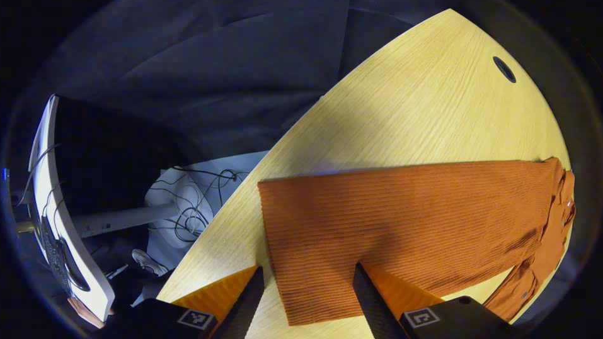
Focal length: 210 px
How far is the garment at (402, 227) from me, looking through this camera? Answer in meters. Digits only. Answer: 0.128
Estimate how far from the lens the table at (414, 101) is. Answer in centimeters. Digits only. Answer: 13.7
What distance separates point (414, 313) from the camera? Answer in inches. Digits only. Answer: 2.1
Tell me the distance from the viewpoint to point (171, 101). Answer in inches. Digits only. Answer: 17.2
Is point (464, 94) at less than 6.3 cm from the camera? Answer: Nope
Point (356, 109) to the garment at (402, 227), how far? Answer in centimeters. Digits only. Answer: 10.3
